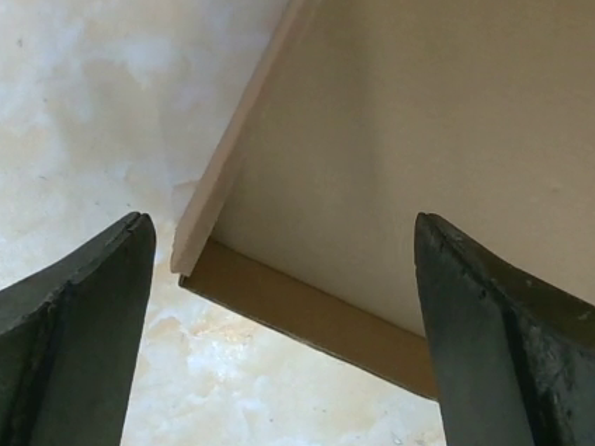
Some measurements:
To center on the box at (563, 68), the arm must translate right.
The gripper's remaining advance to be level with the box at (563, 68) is 0.110 metres.
